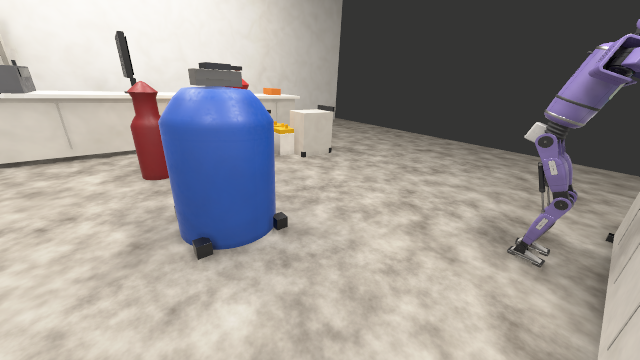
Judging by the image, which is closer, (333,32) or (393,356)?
(393,356)

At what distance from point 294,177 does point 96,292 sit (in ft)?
6.84

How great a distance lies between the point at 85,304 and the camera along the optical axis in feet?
4.16

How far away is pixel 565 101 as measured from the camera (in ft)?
4.83

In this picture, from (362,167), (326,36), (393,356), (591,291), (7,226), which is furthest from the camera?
(326,36)

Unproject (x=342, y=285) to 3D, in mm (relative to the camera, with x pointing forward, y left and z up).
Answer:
(1468, -136, -638)

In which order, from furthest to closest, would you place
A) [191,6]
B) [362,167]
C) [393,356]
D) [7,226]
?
[191,6]
[362,167]
[7,226]
[393,356]

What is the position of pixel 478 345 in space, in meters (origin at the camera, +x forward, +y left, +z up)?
(1.160, -0.757, -0.790)

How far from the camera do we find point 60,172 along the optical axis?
2.90m

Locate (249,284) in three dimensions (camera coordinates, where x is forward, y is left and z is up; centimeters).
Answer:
(144.2, 41.9, -62.1)

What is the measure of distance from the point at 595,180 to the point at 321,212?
13.786 ft

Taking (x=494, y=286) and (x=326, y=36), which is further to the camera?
(x=326, y=36)

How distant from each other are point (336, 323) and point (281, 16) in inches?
278.80

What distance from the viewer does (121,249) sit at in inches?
66.06

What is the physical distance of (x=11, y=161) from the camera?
9.699 feet

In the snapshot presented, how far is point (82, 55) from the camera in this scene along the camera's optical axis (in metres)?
4.26

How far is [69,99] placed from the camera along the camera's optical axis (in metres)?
3.10

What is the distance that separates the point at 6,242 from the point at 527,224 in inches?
163.37

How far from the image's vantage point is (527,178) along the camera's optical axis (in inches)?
137.08

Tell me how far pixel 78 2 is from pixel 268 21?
11.614 feet

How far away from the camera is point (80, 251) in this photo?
5.382ft

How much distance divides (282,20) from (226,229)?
640.5 cm

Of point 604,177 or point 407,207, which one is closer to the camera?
point 407,207
